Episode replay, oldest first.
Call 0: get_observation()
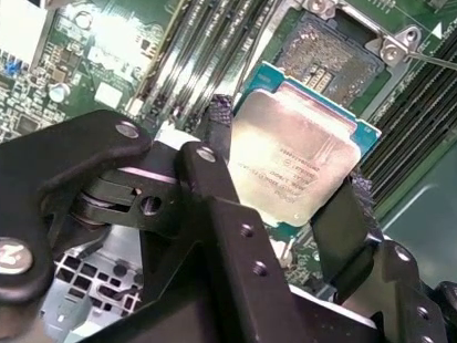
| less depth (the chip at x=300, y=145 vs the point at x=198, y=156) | The point at x=198, y=156 |
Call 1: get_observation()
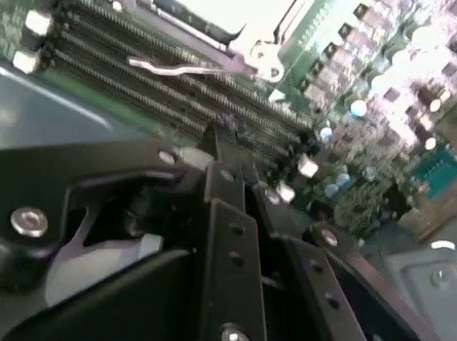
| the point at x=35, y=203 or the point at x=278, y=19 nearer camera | The point at x=35, y=203 |
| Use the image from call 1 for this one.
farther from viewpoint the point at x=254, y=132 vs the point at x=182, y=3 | The point at x=254, y=132 |
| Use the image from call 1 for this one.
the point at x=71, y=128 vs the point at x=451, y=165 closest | The point at x=71, y=128 |
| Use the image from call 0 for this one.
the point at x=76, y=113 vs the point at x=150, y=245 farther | The point at x=76, y=113 |
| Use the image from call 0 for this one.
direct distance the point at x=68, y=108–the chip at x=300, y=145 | 17.2 cm |
